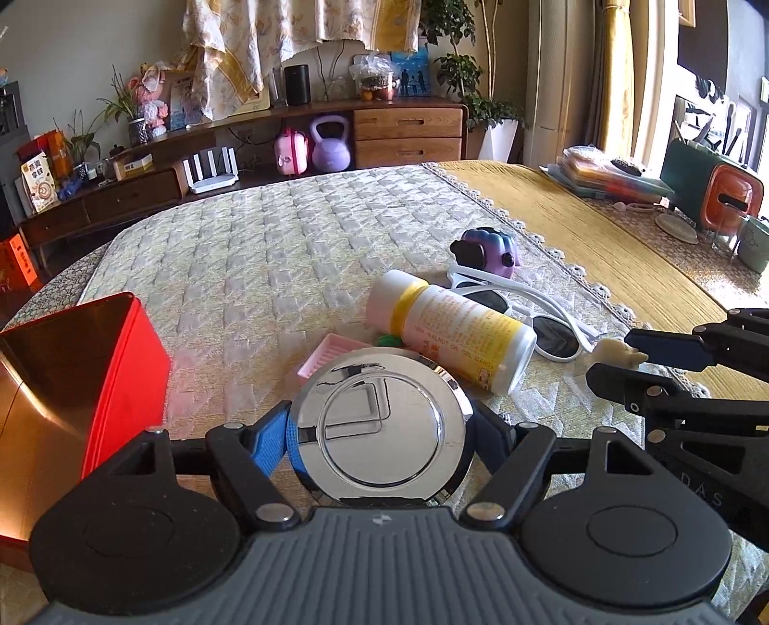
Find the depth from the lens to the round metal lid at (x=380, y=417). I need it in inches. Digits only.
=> 5.0
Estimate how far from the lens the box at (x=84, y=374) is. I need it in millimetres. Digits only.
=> 217
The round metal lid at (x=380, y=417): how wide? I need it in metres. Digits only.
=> 0.062
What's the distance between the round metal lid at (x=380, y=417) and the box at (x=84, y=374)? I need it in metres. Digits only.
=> 0.256
